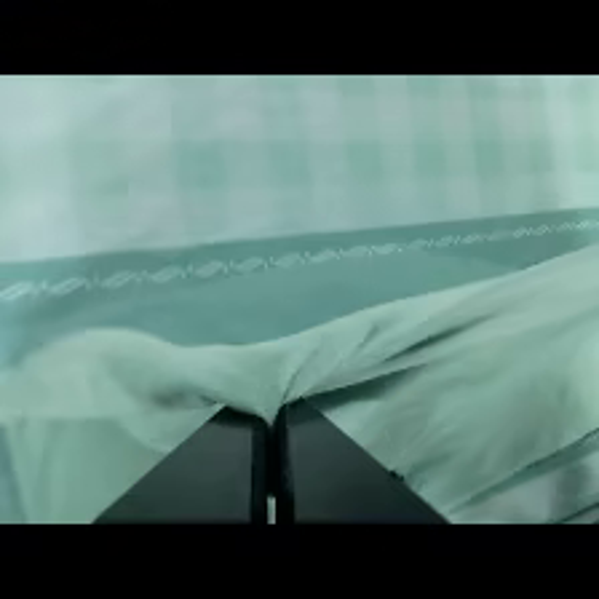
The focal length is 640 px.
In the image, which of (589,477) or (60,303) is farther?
(589,477)

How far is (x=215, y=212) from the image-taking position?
1.626ft

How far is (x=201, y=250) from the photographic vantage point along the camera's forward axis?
48.8 centimetres

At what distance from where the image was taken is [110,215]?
17.97 inches

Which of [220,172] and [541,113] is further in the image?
[541,113]

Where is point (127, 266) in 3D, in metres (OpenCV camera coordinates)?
(-0.108, -0.031, 0.458)

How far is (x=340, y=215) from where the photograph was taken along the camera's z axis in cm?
55.2

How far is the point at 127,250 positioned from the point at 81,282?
0.132 feet

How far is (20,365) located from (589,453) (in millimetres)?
586

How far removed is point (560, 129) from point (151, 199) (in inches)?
18.64

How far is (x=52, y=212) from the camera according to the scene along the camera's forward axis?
437 mm

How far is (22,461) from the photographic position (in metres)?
0.409

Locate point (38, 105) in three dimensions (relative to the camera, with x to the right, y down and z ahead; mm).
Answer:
(-165, -140, 441)

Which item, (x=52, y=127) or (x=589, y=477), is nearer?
(x=52, y=127)

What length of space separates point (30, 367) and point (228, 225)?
180 millimetres

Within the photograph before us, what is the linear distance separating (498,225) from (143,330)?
37.9 cm

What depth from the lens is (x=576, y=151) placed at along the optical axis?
709 mm

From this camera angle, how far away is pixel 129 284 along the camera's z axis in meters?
0.458

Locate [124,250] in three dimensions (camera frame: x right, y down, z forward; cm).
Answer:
(-11.0, -4.3, 45.9)

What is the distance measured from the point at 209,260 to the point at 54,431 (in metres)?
0.167

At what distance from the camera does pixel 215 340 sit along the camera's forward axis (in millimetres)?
487
